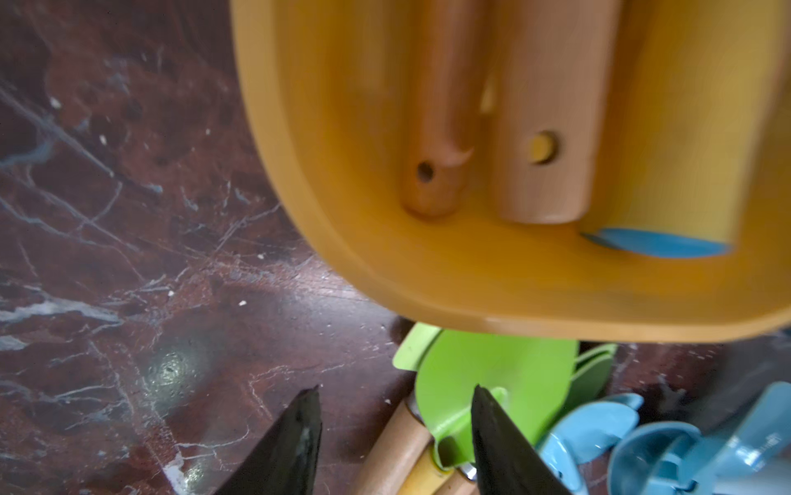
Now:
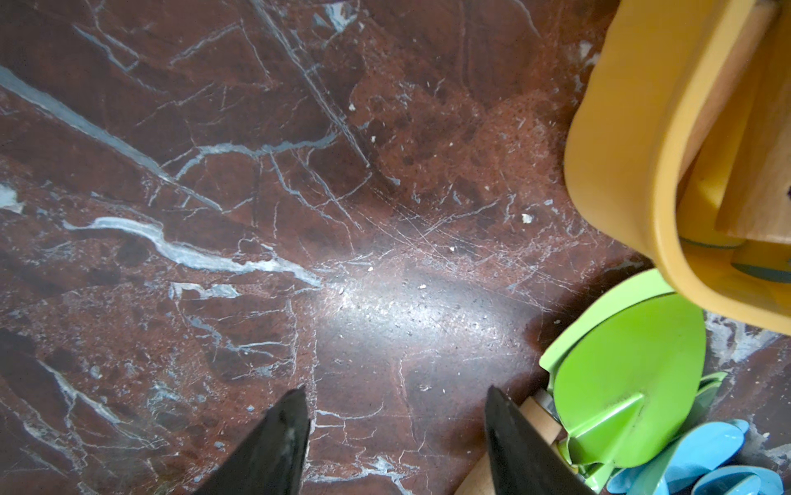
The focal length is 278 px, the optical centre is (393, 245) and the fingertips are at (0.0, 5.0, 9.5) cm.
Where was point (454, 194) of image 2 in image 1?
[237, 193]
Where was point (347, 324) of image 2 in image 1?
[171, 355]
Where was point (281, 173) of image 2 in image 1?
[4, 200]
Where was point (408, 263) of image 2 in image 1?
[214, 280]
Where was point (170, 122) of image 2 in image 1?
out of view
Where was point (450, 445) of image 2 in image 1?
[339, 453]
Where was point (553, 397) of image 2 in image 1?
[416, 400]
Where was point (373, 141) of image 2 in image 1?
[105, 143]
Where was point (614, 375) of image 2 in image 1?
[473, 374]
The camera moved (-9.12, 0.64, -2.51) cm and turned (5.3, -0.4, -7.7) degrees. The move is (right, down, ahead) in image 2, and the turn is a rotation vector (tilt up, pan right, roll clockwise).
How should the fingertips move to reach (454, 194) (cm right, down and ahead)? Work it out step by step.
In image 1: (237, 193)
Lens distortion: small
Without the rotation = (237, 193) rotated by (-5.3, 0.4, 7.7) degrees = (249, 200)
Parallax in x = 249 - 454 = -205 px
Pixels from centre = 249 - 393 = -144 px
Depth = (focal length * move right - pixels from centre * move ahead) / parallax = (278 * (-9.12) - (-144) * (-2.51)) / (-205) = (-2535.36 - 361.44) / (-205) = -2896.8 / (-205) = 14.1 cm
Right of the camera ~ 3.1 cm
Down from the camera ~ -2.4 cm
From the fingertips = (right, down, depth) - fingertips = (3.1, -2.4, 14.1) - (0.0, 5.0, 9.5) = (3.1, -7.4, 4.6) cm
Between the fingers? no
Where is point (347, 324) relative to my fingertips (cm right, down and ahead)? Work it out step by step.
In image 1: (171, 355)
Lens distortion: small
Without the rotation = (171, 355) rotated by (-5.3, 0.4, 7.7) degrees = (151, 353)
Parallax in x = 151 - 347 = -196 px
Pixels from centre = 151 - 393 = -242 px
Depth = (focal length * move right - pixels from centre * move ahead) / parallax = (278 * (-9.12) - (-242) * (-2.51)) / (-196) = (-2535.36 - 607.42) / (-196) = -3142.78 / (-196) = 16.0 cm
Right of the camera ~ -2.7 cm
Down from the camera ~ 4.2 cm
From the fingertips = (right, down, depth) - fingertips = (-2.7, 4.2, 16.0) - (0.0, 5.0, 9.5) = (-2.7, -0.8, 6.5) cm
Between the fingers? no
